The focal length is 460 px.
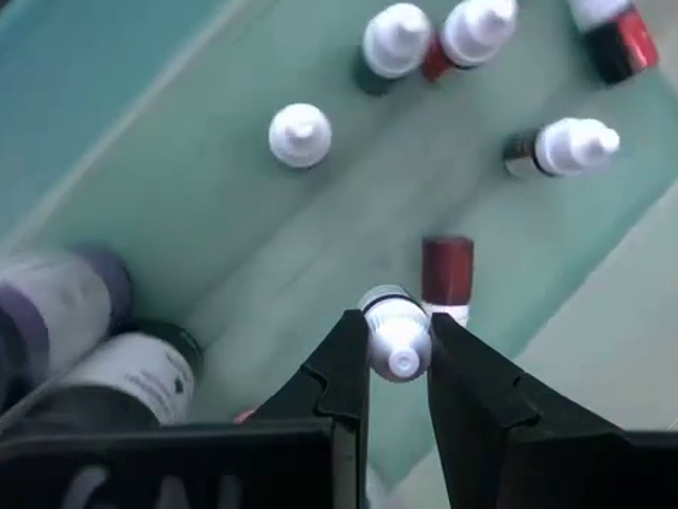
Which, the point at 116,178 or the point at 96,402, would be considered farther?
the point at 116,178

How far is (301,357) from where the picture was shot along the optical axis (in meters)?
0.174

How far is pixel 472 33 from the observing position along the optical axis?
12.7 centimetres

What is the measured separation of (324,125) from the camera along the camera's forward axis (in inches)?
4.94

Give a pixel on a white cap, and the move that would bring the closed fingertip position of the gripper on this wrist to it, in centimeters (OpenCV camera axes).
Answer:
(399, 345), offset (-0.4, 0.0, -1.0)

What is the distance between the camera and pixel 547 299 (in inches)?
7.17

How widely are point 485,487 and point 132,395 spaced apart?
3.33 inches

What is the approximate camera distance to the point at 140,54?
15.5 centimetres

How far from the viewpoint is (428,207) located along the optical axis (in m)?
0.172

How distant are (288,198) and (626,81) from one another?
141mm

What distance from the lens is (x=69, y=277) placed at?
0.125 metres

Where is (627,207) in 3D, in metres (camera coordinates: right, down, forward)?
(0.119, -0.020, 0.181)

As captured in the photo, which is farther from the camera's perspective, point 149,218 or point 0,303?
point 149,218

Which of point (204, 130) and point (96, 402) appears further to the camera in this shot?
point (204, 130)

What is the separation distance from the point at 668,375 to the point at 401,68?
0.584 feet

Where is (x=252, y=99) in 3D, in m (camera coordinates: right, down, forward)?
(-0.030, -0.054, 0.161)

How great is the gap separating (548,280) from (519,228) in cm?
2.6

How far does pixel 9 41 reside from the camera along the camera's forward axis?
5.88 inches
